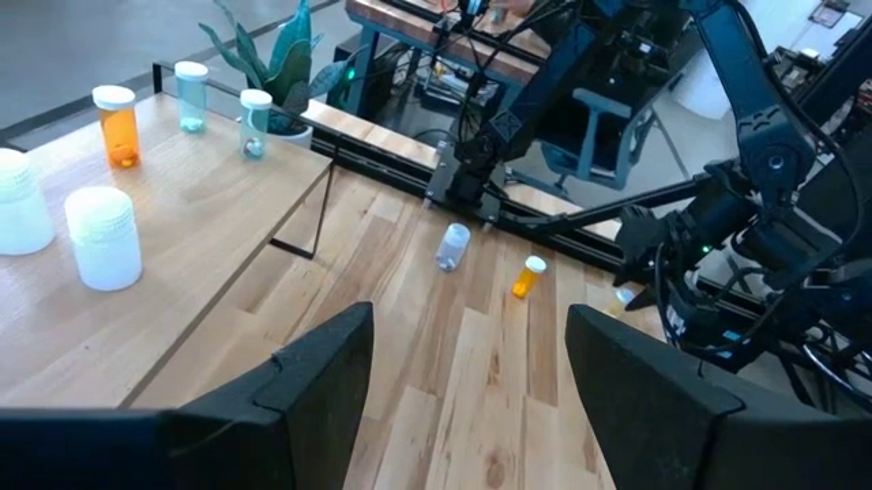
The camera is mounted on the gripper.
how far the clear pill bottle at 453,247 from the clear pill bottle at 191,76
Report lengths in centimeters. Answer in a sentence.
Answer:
That's roughly 35.6 centimetres.
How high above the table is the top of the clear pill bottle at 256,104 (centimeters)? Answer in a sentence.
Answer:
It reaches 20.9 centimetres.
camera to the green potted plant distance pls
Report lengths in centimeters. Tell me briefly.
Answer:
About 53.9 centimetres from the camera.
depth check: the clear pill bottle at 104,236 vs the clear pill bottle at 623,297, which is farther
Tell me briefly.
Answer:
The clear pill bottle at 623,297, I'd say.
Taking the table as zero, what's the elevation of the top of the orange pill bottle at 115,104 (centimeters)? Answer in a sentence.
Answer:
Its top is 21.1 centimetres up.
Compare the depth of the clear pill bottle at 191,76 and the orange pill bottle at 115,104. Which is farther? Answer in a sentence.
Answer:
The clear pill bottle is the farther one.
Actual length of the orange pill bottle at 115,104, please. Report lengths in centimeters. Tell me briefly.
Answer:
Maybe 6.6 centimetres.
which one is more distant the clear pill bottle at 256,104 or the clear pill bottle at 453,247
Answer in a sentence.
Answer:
That would be the clear pill bottle at 453,247.
